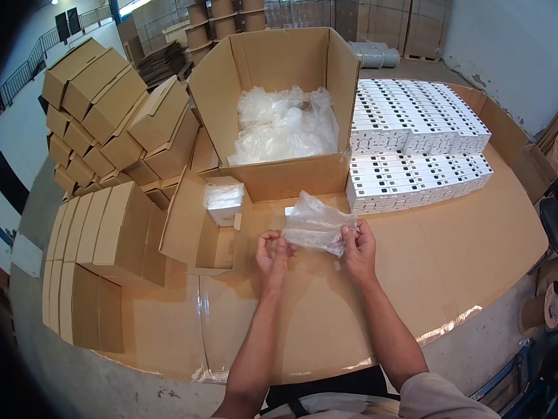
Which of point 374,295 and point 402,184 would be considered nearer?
point 374,295

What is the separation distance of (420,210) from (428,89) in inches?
18.50

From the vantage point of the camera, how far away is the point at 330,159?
463 mm

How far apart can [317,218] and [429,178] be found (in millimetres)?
340

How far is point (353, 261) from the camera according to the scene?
379 millimetres

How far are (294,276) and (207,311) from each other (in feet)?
0.752

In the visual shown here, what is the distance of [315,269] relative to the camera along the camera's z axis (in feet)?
1.565

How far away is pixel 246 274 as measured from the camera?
0.487 metres

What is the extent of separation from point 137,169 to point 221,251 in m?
0.347

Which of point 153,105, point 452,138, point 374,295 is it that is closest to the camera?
point 374,295

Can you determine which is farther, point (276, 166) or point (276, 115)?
point (276, 115)

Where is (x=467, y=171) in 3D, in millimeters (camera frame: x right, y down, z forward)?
(560, -105, 450)

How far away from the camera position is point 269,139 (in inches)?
22.50

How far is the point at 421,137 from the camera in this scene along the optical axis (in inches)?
17.86

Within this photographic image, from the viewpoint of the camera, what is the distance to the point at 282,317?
1.399 ft

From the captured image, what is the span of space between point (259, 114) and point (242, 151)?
4.60 inches

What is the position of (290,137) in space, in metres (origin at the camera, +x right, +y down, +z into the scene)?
(0.027, -0.190, 0.545)

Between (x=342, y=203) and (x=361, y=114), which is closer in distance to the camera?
(x=361, y=114)

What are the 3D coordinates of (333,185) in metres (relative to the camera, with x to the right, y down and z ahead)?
(0.141, -0.063, 0.541)

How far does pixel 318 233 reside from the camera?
0.427 m

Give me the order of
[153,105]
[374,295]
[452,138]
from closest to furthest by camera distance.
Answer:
1. [374,295]
2. [153,105]
3. [452,138]

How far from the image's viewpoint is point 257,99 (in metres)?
0.525

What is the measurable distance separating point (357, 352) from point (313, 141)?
1.714 ft
